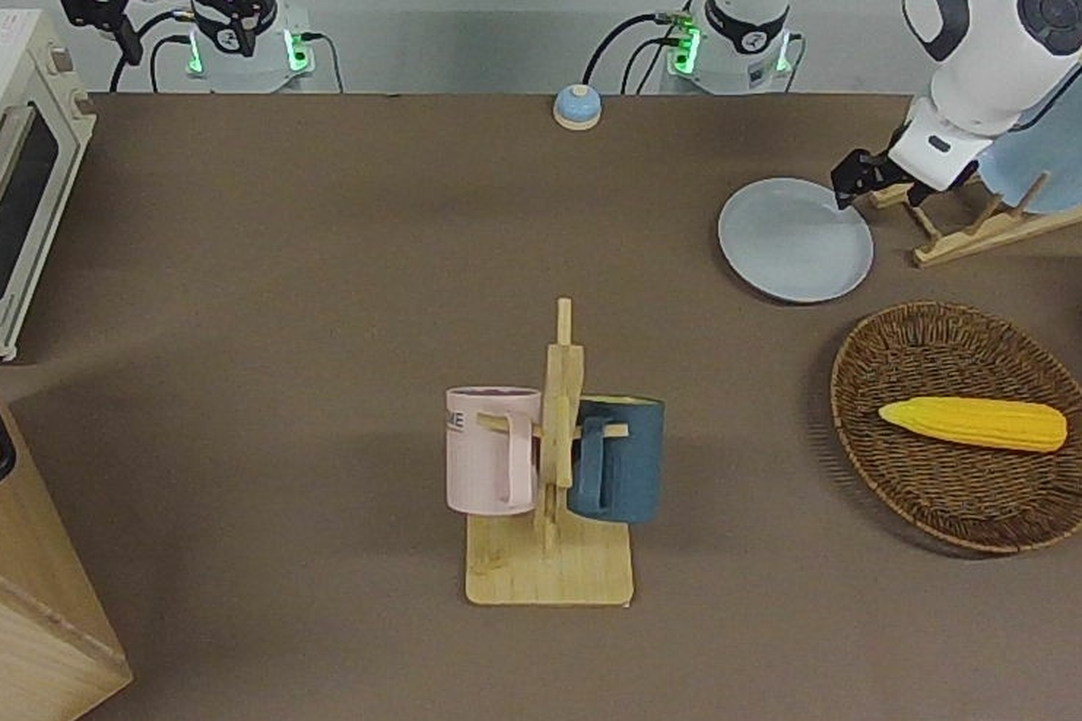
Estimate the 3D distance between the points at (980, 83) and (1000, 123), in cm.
6.2
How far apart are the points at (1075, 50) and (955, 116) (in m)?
0.116
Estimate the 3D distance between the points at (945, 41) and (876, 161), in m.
0.176
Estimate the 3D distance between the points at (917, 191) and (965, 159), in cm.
19.8
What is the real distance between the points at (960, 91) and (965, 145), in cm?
6.1
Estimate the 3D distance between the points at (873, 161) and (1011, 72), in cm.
20.8
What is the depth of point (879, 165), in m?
0.985
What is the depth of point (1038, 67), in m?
0.773
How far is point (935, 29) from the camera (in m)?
0.842
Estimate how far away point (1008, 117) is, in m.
0.847
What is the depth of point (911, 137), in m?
0.880
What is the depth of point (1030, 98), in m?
0.809
